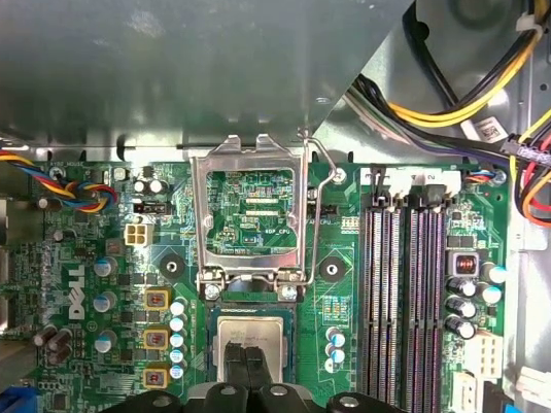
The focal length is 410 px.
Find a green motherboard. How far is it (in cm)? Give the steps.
Location: (107, 274)
Endpoints: (3, 297), (502, 304)
Apparent size = sqrt((502 - 3)^2 + (304 - 297)^2) = 499 px
Physical size: about 23.5 cm
Depth = focal length * physical size / apparent size = 410 * 23.5 / 499 = 19.3 cm
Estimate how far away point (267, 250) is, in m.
0.19
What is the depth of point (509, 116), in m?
0.19
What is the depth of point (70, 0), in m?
0.07
